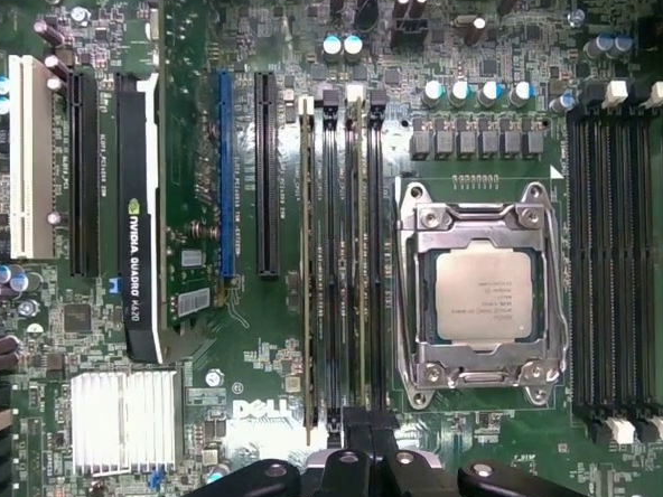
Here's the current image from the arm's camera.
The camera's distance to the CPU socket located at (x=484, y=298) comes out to 7.7 in.
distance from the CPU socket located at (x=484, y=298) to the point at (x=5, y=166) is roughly 8.8 in
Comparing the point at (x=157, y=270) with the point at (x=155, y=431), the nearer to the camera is the point at (x=157, y=270).
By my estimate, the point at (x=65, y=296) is 7.9 in from the camera.
